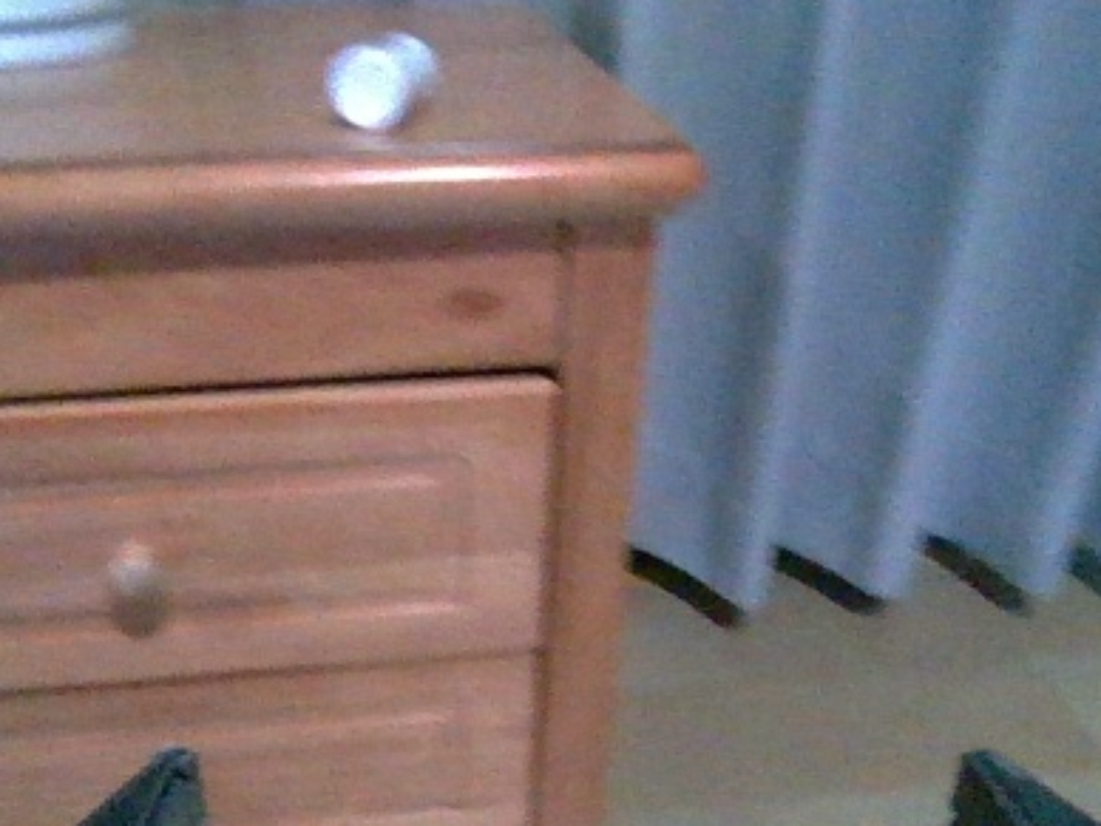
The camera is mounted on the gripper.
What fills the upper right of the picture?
It is a pale blue-grey curtain hanging in folds.
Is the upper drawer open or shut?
Shut
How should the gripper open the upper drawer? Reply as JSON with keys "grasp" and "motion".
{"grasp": "round knob on the drawer front", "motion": "pull straight outward"}
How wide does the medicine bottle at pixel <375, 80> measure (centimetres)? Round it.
Around 3 centimeters.
